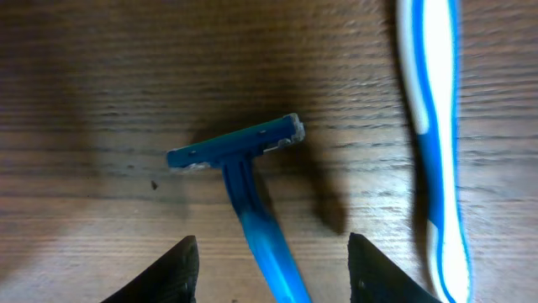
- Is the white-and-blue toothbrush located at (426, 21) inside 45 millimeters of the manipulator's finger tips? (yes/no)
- no
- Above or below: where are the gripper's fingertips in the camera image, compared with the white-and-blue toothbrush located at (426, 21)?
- below
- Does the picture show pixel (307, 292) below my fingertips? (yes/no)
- yes
